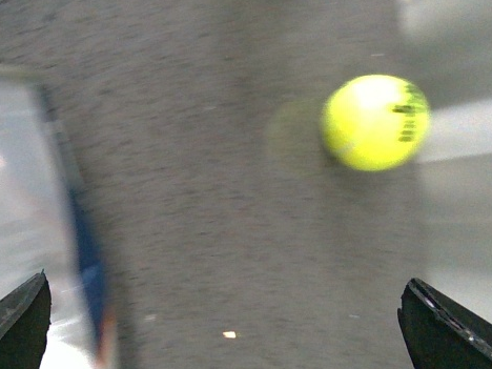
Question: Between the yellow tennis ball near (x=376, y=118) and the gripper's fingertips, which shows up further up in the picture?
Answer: the yellow tennis ball near (x=376, y=118)

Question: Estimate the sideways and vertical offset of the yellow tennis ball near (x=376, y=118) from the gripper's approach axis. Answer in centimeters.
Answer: 11.9 centimeters right, 2.5 centimeters down

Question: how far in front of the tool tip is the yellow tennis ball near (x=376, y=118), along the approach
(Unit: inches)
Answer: 7.5 inches

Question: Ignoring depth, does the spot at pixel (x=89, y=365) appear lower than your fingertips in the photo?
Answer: yes

